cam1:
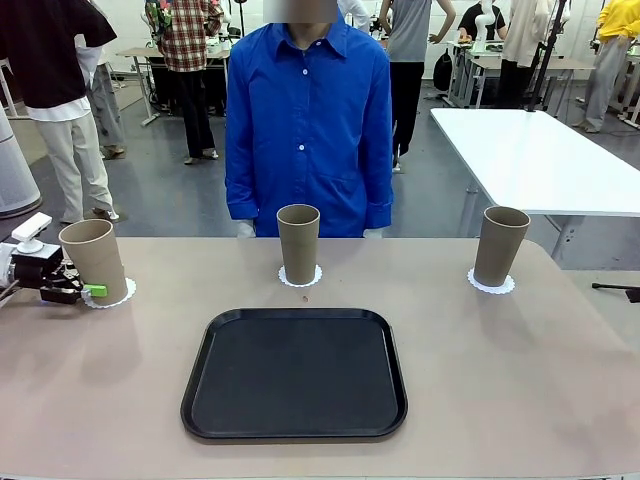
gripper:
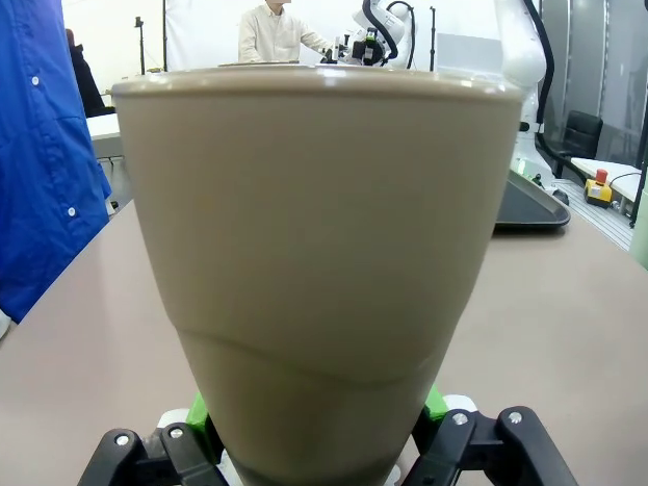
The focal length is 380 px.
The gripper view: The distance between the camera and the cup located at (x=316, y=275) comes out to 6 cm.
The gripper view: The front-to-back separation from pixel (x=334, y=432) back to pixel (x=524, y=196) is 39 cm.
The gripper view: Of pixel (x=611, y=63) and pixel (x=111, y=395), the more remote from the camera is pixel (x=611, y=63).
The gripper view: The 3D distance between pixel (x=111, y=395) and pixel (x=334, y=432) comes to 15 cm.
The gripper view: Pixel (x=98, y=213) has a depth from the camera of 56 cm.
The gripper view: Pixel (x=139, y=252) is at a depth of 32 cm.
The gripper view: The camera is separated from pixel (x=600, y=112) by 240 cm.
